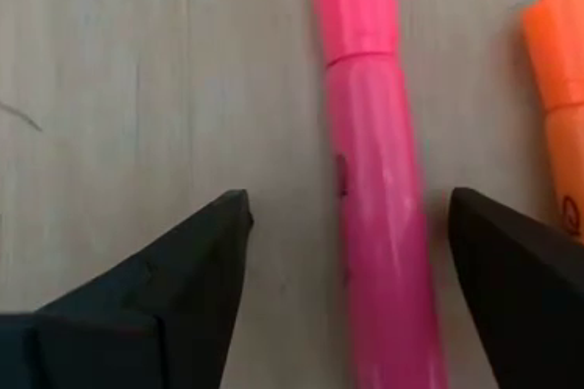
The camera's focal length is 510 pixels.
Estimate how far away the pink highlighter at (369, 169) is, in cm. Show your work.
Physical size ≈ 1.6 cm
Opposite edges: (337, 174), (416, 164)
Size in the image = √((416 − 337)² + (174 − 164)²) = 80 px
Distance = focal length × physical size ÷ size in the image = 510 × 1.6 ÷ 80 = 10.2 cm
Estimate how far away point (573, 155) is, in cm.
10.8
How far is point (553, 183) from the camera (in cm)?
12.0
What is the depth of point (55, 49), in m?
0.119
